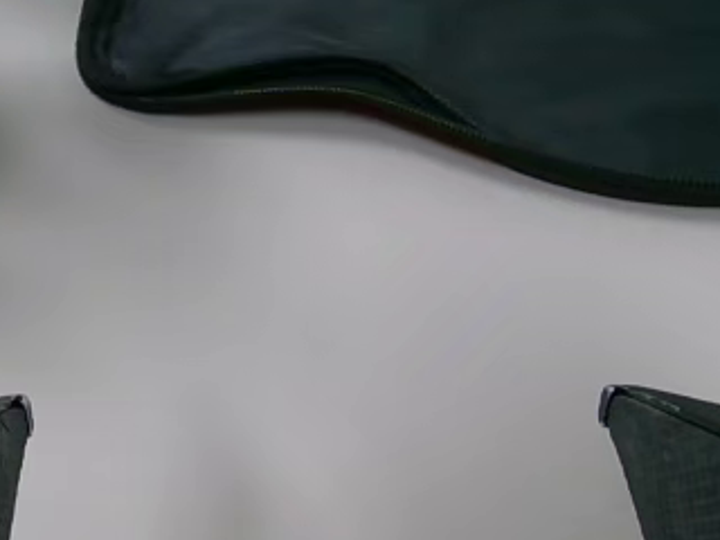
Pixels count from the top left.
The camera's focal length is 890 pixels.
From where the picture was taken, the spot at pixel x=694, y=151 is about 25 centimetres away.
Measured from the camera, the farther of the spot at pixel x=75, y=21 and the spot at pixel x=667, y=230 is the spot at pixel x=75, y=21.
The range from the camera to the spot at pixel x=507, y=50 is 28 centimetres.
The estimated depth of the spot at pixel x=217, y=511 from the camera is 17 centimetres.
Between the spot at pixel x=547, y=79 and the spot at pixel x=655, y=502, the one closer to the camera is the spot at pixel x=655, y=502.
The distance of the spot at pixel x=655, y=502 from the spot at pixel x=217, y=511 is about 10 centimetres.
